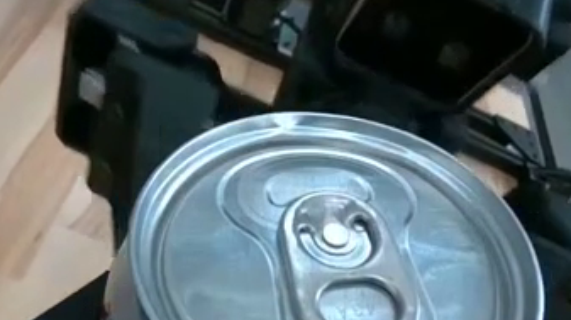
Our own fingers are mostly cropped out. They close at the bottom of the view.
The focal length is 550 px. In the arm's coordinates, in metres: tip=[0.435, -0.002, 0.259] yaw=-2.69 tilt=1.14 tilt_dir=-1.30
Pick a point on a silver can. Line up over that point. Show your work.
Silver can: pixel (326, 288)
Spot straight below the gripper: (317, 298)
Gap right in the image ~ -0.016 m
Gap up in the image ~ -0.022 m
Image right, in the arm's axes = (cos(yaw), sin(yaw)) = (cos(-2.69), sin(-2.69)) = (-0.900, -0.436)
Image up, in the arm's axes = (-sin(yaw), cos(yaw)) = (0.436, -0.900)
Move = gap right * image right + gap up * image up = -0.016 * (-0.900, -0.436) + (-0.022) * (0.436, -0.900) = (0.005, 0.027) m
Target = tip + move = (0.435, -0.002) + (0.005, 0.027) = (0.440, 0.025) m
Distance to move = sqrt(0.005**2 + 0.027**2) = 0.027 m
Lined up to begin with (within 0.02 m)? 0.027 >= 0.02, so no
